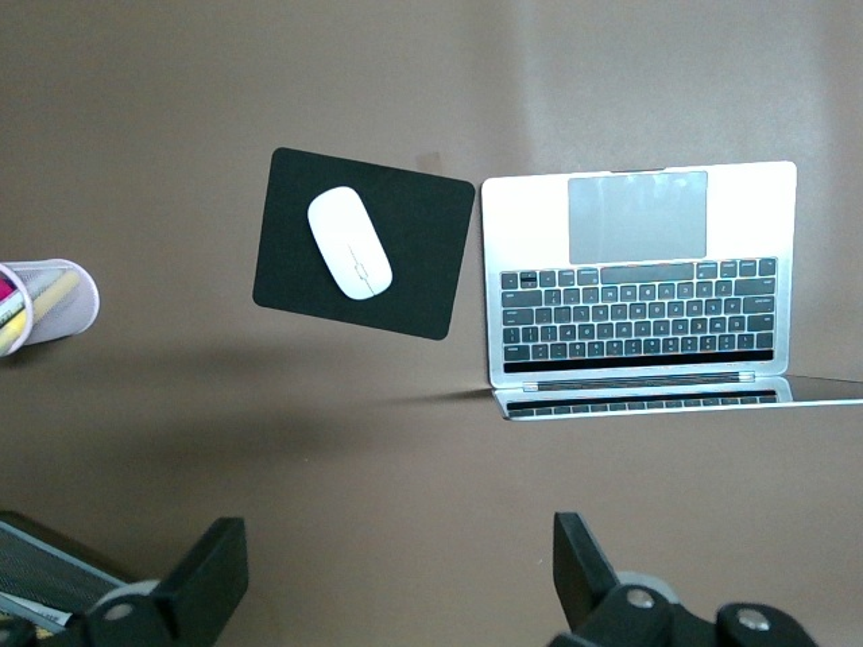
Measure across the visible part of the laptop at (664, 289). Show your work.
True span ≈ 30.1 cm
Endpoints: (486, 300), (790, 282)
Span in pixels = sqrt((790 - 486)^2 + (300 - 282)^2) = 305 px
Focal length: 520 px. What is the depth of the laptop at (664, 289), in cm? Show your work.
Distance = focal length * true span / span in pixels = 520 * 30.1 / 305 = 51.3 cm
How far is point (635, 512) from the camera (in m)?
0.56
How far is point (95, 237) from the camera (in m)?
0.54
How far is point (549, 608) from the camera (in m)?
0.58
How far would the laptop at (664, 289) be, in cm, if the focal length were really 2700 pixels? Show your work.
Distance = focal length * true span / span in pixels = 2700 * 30.1 / 305 = 266.5 cm
